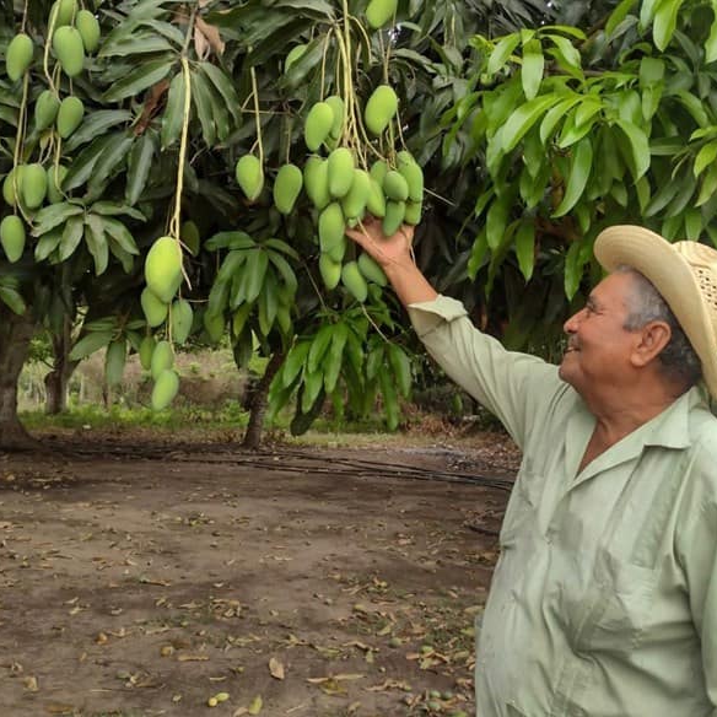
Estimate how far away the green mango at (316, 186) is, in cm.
106.2
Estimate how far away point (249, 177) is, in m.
1.11
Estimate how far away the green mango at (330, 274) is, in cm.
116.8
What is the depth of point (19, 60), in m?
1.12
